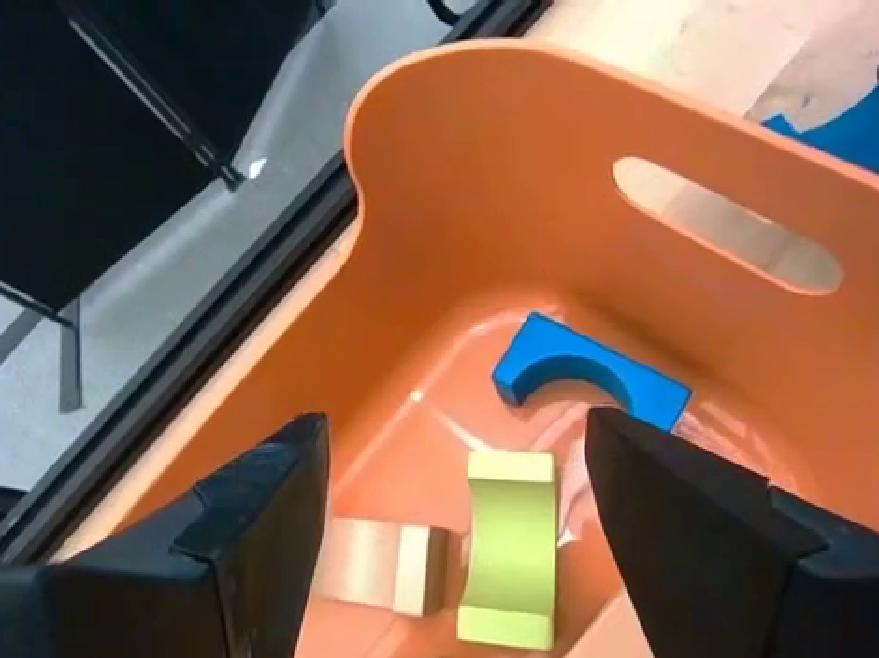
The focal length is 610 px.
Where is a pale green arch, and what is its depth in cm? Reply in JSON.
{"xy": [513, 552], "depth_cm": 20.1}
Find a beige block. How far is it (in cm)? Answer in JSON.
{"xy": [382, 561], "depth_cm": 20.9}
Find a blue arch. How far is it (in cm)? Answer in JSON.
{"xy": [590, 374], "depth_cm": 21.8}
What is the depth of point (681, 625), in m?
0.075
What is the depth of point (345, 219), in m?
0.284
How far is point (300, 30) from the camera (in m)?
1.516
